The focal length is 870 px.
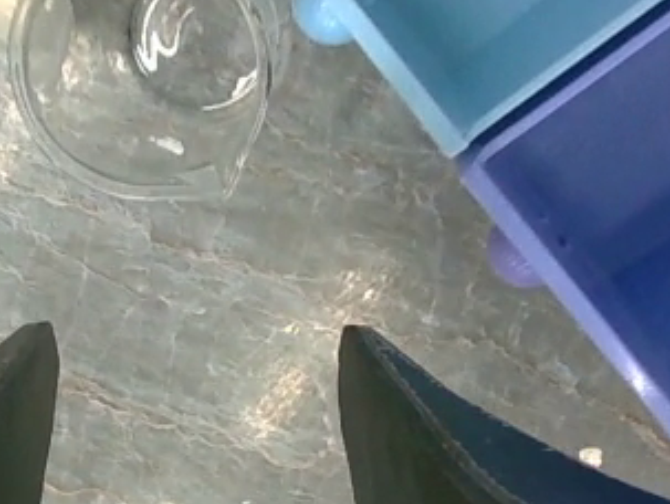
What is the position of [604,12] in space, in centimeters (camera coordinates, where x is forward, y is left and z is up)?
(17.3, -5.1, 4.6)

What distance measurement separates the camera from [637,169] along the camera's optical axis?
0.246 metres

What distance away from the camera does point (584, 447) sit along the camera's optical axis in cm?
27.6

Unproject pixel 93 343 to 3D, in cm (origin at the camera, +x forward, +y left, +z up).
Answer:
(27.7, 7.9, -3.0)

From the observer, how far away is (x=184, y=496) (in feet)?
0.963

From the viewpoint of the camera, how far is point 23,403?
115 millimetres

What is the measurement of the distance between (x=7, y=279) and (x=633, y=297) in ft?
0.610

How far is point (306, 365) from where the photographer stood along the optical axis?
0.274 m

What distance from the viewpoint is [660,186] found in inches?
9.70

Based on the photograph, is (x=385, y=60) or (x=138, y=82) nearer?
(x=385, y=60)

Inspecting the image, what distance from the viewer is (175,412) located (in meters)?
0.283

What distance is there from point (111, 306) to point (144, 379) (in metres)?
0.027

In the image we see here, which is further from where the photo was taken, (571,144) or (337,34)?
(571,144)

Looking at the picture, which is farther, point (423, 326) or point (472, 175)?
point (423, 326)

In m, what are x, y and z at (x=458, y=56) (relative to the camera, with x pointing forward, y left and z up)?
(0.237, -0.032, 0.052)

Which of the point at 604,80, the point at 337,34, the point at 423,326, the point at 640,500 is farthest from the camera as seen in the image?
the point at 423,326

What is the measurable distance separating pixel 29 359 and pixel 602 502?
7.9 cm

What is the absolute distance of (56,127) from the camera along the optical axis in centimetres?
25.4

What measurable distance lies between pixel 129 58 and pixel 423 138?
0.287 ft

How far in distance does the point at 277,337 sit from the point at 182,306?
1.23 inches

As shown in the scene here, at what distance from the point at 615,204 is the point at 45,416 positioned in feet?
0.566

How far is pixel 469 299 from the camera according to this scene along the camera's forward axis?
26.3 cm

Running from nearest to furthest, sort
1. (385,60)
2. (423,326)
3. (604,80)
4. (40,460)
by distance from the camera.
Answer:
(40,460)
(385,60)
(604,80)
(423,326)
